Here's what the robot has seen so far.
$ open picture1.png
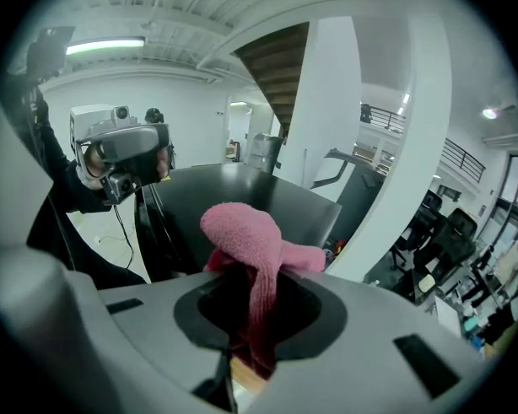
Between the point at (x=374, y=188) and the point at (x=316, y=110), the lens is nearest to the point at (x=374, y=188).
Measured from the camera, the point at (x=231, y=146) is 4.3 meters away.
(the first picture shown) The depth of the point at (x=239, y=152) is 4.5 meters.
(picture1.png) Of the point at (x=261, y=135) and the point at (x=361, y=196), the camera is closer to the point at (x=361, y=196).
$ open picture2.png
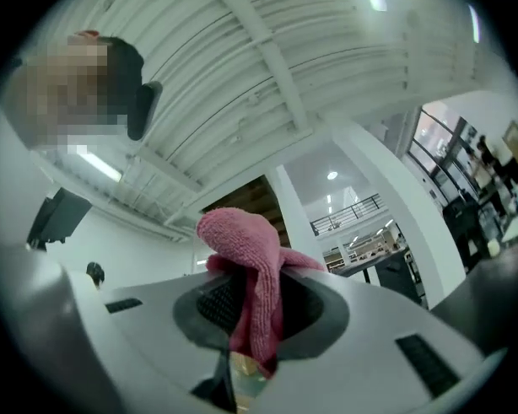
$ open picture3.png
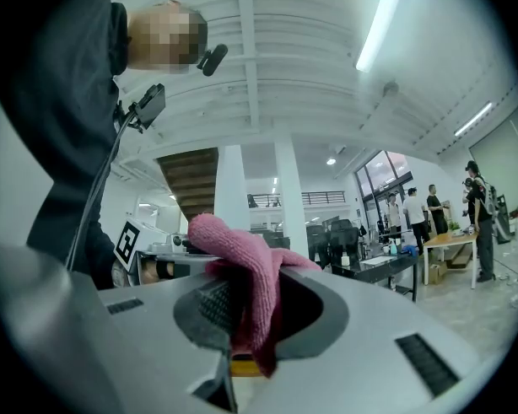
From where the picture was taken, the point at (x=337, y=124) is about 1.7 meters away.
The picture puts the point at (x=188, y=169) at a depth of 2.4 meters.
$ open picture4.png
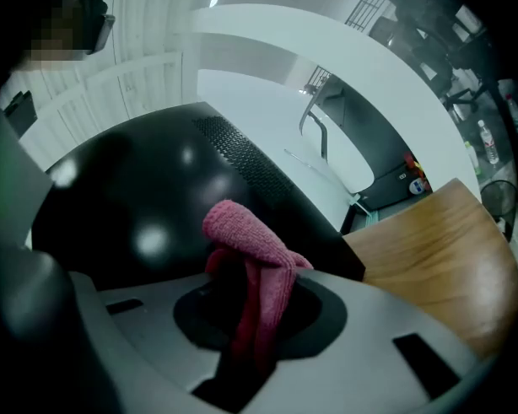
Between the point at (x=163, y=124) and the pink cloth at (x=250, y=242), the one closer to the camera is the pink cloth at (x=250, y=242).
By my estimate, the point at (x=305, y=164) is 1.2 meters from the camera.
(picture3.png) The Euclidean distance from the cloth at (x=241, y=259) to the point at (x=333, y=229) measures 2.2 meters.
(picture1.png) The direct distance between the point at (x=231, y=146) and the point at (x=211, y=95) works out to 1.9 meters.
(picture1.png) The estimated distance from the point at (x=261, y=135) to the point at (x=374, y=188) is 2.1 meters.
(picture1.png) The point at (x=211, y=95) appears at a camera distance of 2.5 meters.
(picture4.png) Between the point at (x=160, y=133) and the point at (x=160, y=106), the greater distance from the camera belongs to the point at (x=160, y=106).
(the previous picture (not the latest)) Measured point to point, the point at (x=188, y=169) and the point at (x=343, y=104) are 3.0 meters apart.
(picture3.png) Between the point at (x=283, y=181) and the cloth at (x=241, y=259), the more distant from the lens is the point at (x=283, y=181).
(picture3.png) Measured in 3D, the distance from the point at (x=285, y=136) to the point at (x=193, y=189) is 2.3 meters.
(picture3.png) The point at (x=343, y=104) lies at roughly 1.4 meters from the camera.
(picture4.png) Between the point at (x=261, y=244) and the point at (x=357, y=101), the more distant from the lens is the point at (x=357, y=101).
